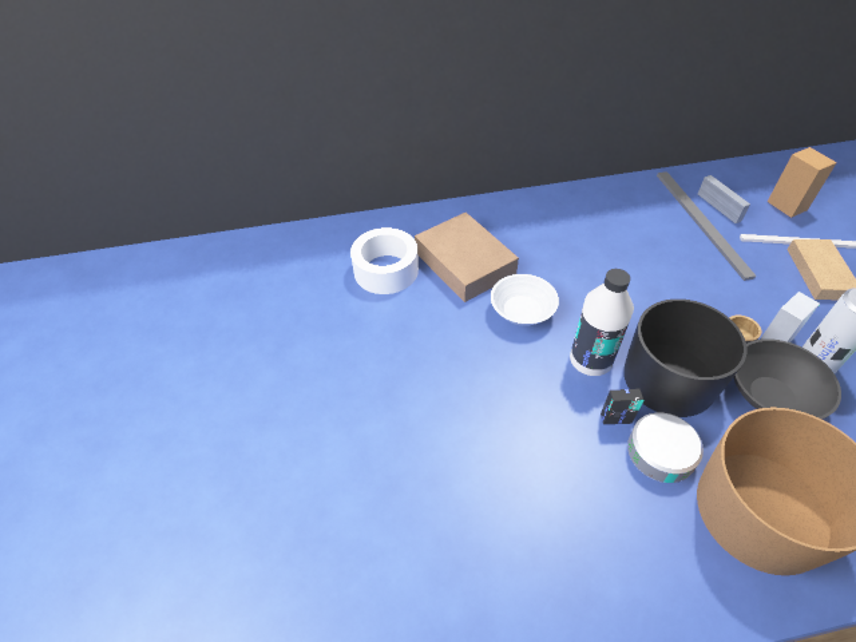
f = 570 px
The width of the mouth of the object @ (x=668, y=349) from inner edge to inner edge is 12.7cm.
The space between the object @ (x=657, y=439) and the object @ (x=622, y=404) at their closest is 0.9cm.
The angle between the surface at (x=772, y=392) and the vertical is 90°.
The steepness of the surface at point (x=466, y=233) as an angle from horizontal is 0°.
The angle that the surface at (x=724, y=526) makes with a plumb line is 5°.
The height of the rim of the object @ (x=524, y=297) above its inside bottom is 2.7cm.
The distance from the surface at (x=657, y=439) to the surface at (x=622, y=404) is 5.8cm.
